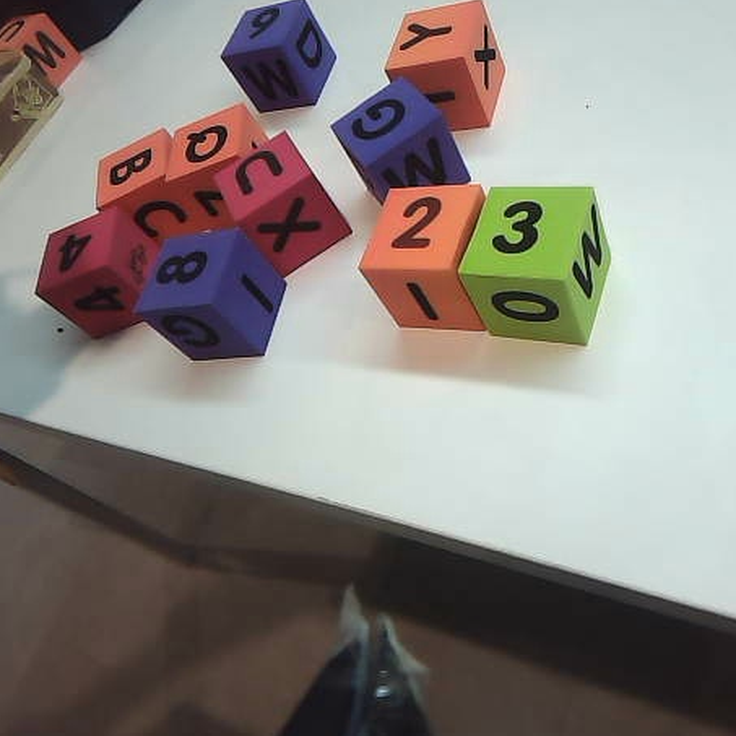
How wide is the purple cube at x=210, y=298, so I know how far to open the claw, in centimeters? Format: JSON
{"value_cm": 6.7}
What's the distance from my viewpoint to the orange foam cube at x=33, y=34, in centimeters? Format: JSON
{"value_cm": 67.0}
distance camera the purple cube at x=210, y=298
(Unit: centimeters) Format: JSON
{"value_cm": 37.1}
